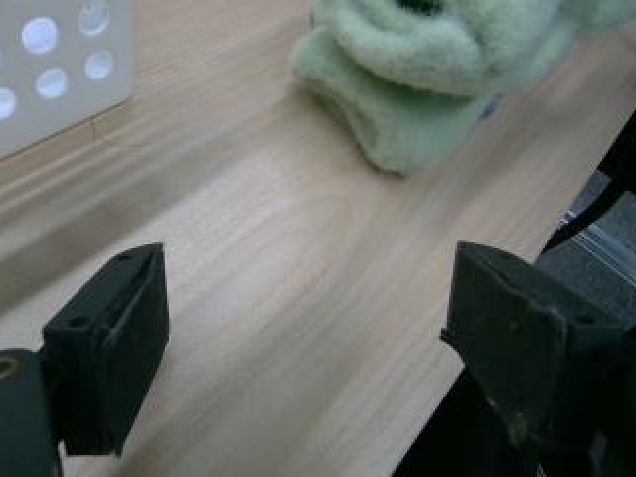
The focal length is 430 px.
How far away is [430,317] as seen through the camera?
140mm

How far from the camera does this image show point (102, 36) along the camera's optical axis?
115 millimetres

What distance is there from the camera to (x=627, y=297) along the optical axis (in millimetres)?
1086

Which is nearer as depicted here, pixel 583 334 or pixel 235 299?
pixel 583 334

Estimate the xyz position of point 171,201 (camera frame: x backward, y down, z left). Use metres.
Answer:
(-0.131, -0.011, 0.046)

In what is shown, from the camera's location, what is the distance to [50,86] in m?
0.113

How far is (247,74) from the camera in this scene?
0.558ft

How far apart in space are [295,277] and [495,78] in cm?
8.3

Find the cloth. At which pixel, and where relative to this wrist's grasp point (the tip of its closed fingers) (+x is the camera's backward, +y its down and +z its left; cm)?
[440, 68], offset (-1.2, -5.6, -3.6)

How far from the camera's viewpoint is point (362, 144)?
16.1cm

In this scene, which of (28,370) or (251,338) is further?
(251,338)

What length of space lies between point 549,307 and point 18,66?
127mm

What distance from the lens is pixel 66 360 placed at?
0.194 feet

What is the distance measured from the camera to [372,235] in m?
0.149

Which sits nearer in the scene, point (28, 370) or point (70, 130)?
point (28, 370)

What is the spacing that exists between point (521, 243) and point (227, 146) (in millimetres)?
114

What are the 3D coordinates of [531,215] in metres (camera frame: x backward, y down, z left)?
(-0.178, -0.009, -0.084)
